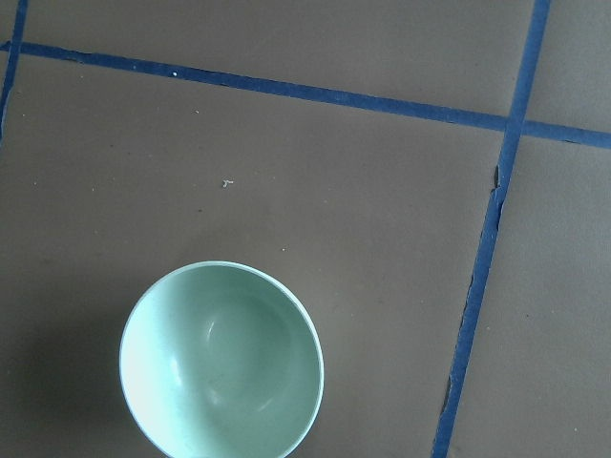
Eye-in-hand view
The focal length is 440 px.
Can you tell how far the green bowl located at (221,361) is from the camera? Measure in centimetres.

31.9 cm

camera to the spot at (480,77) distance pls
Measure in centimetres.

29.9 cm

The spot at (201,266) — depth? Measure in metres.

0.278 m

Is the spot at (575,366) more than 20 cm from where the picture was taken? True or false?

true

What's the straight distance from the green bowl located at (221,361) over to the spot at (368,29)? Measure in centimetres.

25.9 cm

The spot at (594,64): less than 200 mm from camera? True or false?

false

